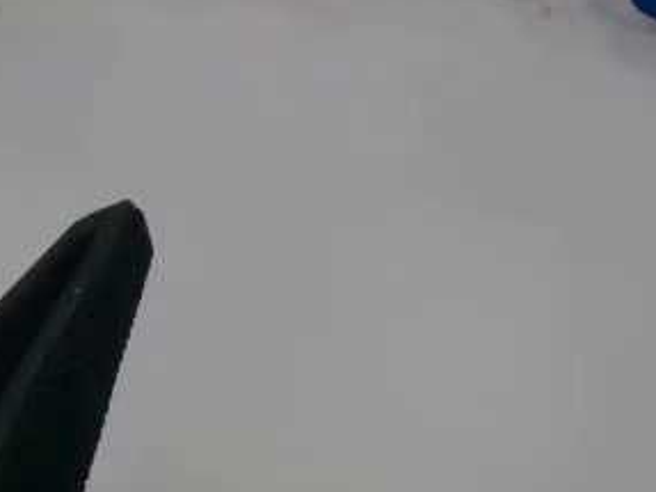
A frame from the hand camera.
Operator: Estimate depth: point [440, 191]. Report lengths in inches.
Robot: Point [440, 191] is at a depth of 14.0 in.
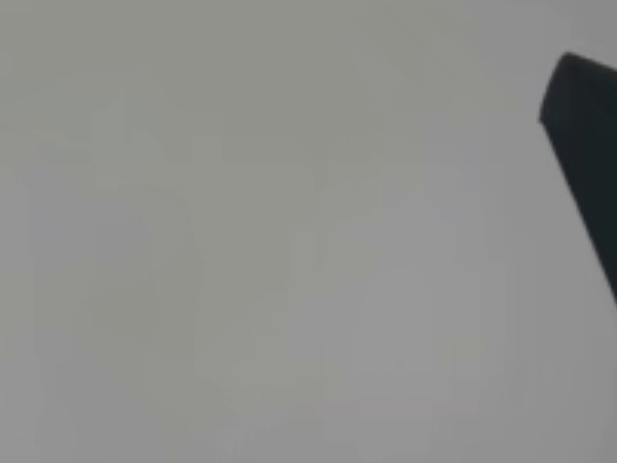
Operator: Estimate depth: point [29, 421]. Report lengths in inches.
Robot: Point [29, 421] is at a depth of 9.6 in.
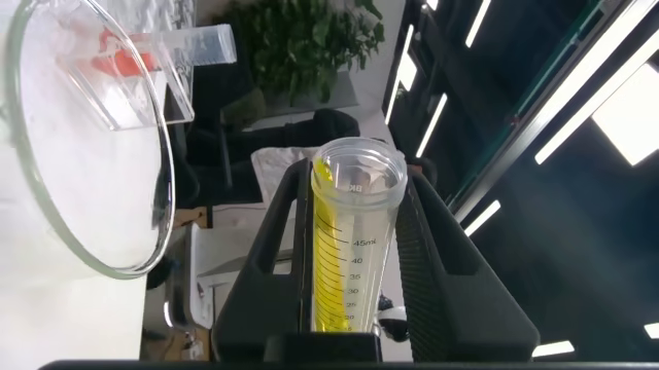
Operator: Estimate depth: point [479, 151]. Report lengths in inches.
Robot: Point [479, 151] is at a depth of 153.7 in.
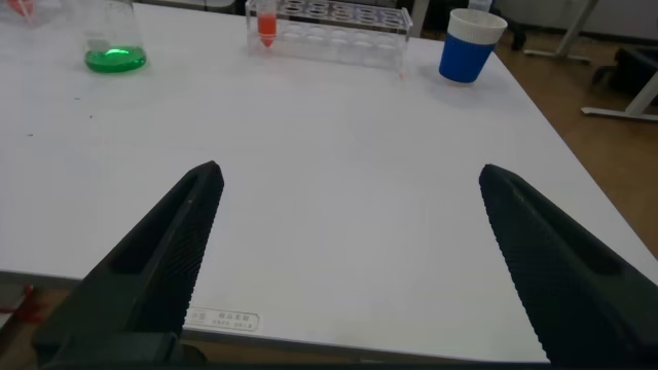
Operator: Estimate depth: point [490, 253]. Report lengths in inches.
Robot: Point [490, 253] is at a depth of 11.2 in.
